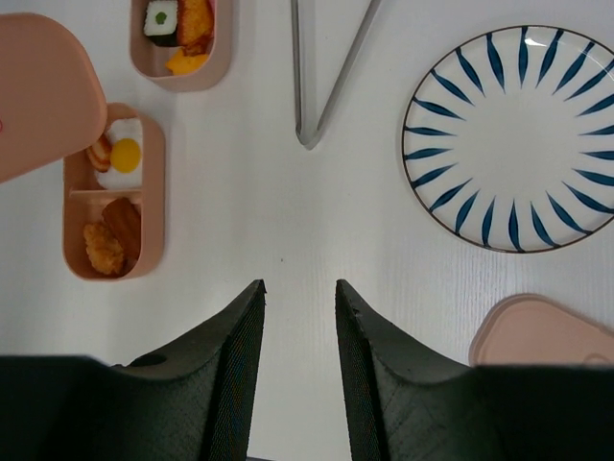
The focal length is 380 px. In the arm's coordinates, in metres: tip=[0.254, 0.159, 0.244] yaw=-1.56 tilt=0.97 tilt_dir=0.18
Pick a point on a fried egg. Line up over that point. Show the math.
Fried egg: at (125, 133)
Spot straight below the gripper: (355, 272)
Error right in the picture ≈ -0.258 m
Error up in the picture ≈ 0.155 m
Picture right, in the arm's axes = (cos(yaw), sin(yaw)) = (cos(-1.56), sin(-1.56)) = (0.011, -1.000)
Picture up, in the arm's axes = (-sin(yaw), cos(yaw)) = (1.000, 0.011)
Move = error right · picture right + error up · picture up = -0.258 · (0.011, -1.000) + 0.155 · (1.000, 0.011) = (0.152, 0.260) m
New position = tip + move = (0.254, 0.159) + (0.152, 0.260) = (0.406, 0.419) m
Length of the move = √(0.152² + 0.260²) = 0.301 m
Lined up before the move (within 0.02 m)? 0.301 ≥ 0.02, so no
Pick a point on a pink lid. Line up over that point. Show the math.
Pink lid: at (52, 96)
Spot straight below the gripper: (355, 272)
Error right in the picture ≈ -0.211 m
Error up in the picture ≈ 0.132 m
Picture right, in the arm's axes = (cos(yaw), sin(yaw)) = (cos(-1.56), sin(-1.56)) = (0.011, -1.000)
Picture up, in the arm's axes = (-sin(yaw), cos(yaw)) = (1.000, 0.011)
Move = error right · picture right + error up · picture up = -0.211 · (0.011, -1.000) + 0.132 · (1.000, 0.011) = (0.130, 0.212) m
New position = tip + move = (0.254, 0.159) + (0.130, 0.212) = (0.384, 0.371) m
Length of the move = √(0.130² + 0.212²) = 0.249 m
Lined up before the move (within 0.02 m)? 0.249 ≥ 0.02, so no
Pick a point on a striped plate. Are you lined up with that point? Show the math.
Striped plate: at (508, 130)
Spot straight below the gripper: (355, 272)
Error right in the picture ≈ 0.142 m
Error up in the picture ≈ 0.131 m
Picture right, in the arm's axes = (cos(yaw), sin(yaw)) = (cos(-1.56), sin(-1.56)) = (0.011, -1.000)
Picture up, in the arm's axes = (-sin(yaw), cos(yaw)) = (1.000, 0.011)
Move = error right · picture right + error up · picture up = 0.142 · (0.011, -1.000) + 0.131 · (1.000, 0.011) = (0.133, -0.141) m
New position = tip + move = (0.254, 0.159) + (0.133, -0.141) = (0.387, 0.018) m
Length of the move = √(0.133² + (-0.141)²) = 0.194 m
Lined up (within 0.02 m)? 0.194 ≥ 0.02, so no
